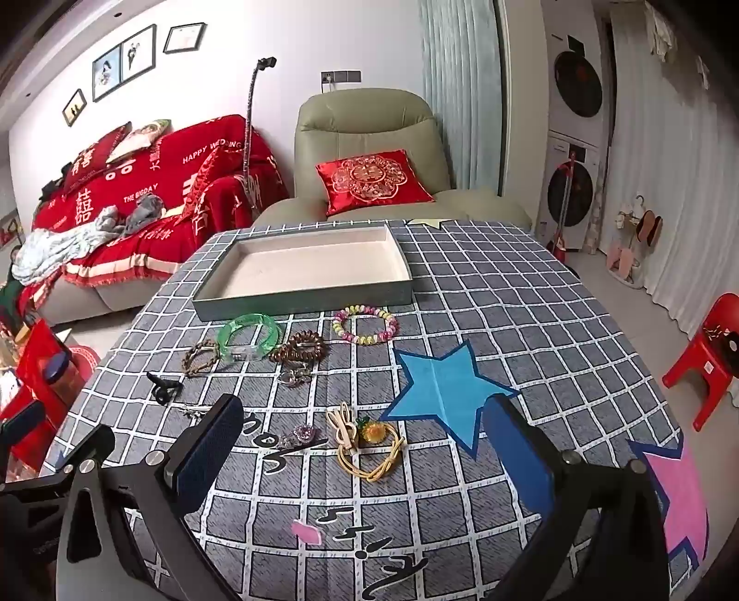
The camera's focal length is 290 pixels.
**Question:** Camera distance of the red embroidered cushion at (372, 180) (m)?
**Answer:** Around 1.027 metres.

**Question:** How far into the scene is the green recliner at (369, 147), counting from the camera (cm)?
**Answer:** It's roughly 120.4 centimetres from the lens.

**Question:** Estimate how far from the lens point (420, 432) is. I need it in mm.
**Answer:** Approximately 217 millimetres.

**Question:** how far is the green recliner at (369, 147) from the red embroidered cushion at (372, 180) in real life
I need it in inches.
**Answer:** 13.2 inches

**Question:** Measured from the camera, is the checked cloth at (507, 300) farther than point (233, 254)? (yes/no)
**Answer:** No

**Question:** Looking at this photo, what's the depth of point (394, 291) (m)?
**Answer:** The camera is 0.341 metres from point (394, 291).

